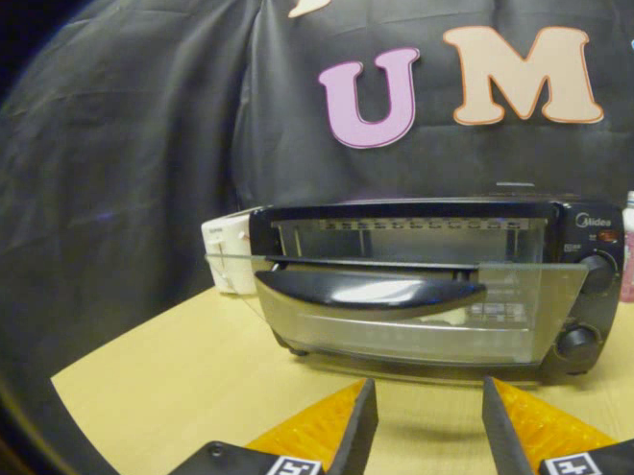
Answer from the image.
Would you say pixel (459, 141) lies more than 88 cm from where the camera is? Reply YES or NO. NO
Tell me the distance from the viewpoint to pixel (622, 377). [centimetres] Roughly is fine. It's 17 cm away.
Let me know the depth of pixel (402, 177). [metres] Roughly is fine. 0.72 m, roughly.
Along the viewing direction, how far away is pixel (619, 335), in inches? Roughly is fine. Maybe 9 in.
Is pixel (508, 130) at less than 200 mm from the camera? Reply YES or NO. NO
